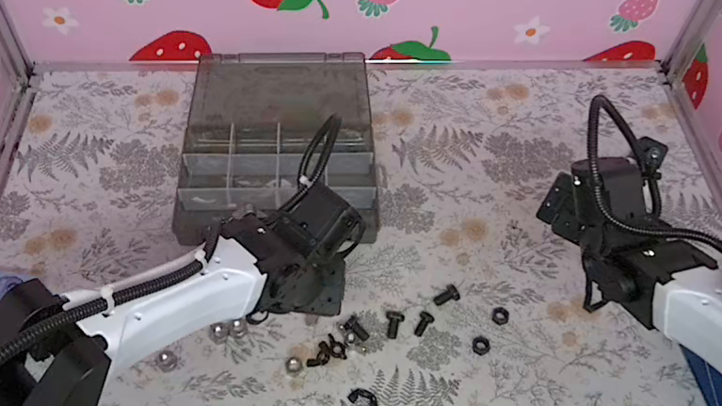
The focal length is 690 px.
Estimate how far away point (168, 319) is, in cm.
52.5
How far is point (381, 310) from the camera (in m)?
0.941
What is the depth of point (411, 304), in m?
0.950
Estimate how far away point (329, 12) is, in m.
1.192
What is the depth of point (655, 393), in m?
0.869
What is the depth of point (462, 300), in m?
0.951
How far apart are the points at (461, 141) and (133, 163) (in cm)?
53.5
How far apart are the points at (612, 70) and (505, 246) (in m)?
0.446
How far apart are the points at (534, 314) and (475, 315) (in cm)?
8.0
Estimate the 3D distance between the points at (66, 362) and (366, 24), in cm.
86.7
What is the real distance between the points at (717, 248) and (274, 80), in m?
0.753
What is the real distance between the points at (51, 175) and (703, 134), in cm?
110.3
